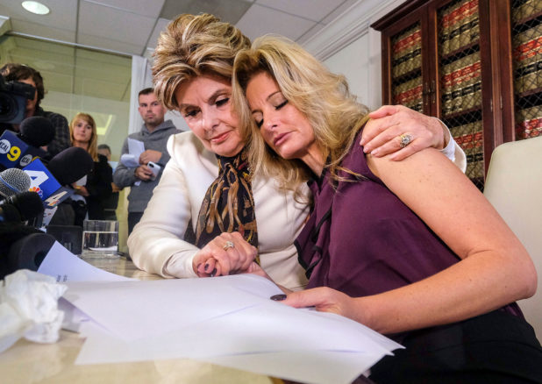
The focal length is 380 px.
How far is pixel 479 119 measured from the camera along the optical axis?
2.41 meters

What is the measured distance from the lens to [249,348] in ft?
0.91

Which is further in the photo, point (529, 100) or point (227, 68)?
point (529, 100)

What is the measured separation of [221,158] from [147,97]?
2.53m

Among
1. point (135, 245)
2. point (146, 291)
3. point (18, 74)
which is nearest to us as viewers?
point (146, 291)

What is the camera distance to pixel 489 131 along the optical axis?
7.53 ft

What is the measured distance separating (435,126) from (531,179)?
25 centimetres

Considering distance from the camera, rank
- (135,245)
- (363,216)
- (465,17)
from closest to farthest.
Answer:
(363,216) → (135,245) → (465,17)

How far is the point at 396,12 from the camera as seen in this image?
300 cm

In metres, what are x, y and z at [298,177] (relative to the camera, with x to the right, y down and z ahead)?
(0.09, -0.05, 1.21)

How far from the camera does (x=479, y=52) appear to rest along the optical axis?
241cm

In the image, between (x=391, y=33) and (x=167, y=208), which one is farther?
(x=391, y=33)

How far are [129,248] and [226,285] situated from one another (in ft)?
2.66

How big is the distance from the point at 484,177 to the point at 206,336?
7.99 ft

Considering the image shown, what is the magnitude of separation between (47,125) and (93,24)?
4.17 meters

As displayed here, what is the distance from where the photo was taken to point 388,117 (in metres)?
0.80

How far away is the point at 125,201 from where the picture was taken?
15.3 feet

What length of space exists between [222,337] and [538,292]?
752 mm

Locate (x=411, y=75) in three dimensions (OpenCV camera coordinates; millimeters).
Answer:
(1098, -906, 2980)

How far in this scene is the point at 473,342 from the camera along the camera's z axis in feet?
1.64

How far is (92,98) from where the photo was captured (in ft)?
16.5

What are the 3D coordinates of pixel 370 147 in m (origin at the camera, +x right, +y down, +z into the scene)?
(0.20, -0.09, 0.78)

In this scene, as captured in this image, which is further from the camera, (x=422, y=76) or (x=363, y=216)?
(x=422, y=76)
